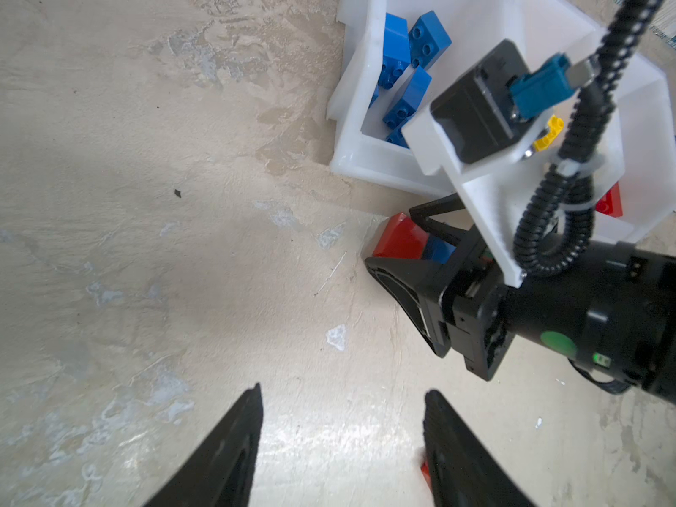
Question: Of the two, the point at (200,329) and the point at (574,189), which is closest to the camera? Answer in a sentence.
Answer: Pretty sure it's the point at (574,189).

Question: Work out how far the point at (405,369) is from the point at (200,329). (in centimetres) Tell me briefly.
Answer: approx 15.5 cm

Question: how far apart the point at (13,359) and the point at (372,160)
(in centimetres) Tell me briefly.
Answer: Looks like 22.6 cm.

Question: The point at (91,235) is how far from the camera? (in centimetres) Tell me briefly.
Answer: Roughly 16.9 cm from the viewpoint.

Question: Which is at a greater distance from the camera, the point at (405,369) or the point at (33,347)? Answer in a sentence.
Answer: I think the point at (405,369).

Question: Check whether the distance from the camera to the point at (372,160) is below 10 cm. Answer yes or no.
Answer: no

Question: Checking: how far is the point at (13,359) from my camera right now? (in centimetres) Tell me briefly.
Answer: Roughly 15.1 cm.

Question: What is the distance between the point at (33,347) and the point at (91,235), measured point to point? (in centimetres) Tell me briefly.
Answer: approx 6.1 cm

